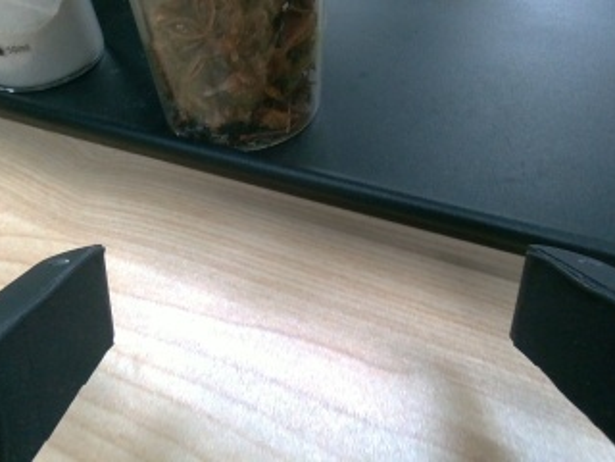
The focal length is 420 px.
Give me the range from the camera to point column 43, row 97. 18 cm
what is distance between point column 319, row 403 and point column 27, row 368 7 cm
Which object, point column 66, row 112 or point column 27, row 368, has more distance to the camera? point column 66, row 112
Estimate the distance from the camera to point column 319, row 403. 11 cm
Between point column 604, row 24 and point column 494, row 218, which is nearer the lens? point column 494, row 218
How far away from the viewer does point column 196, row 285 sit? 13 cm
Not the pixel distance, the real one: how far is point column 43, row 97 from point column 494, row 218? 19 cm
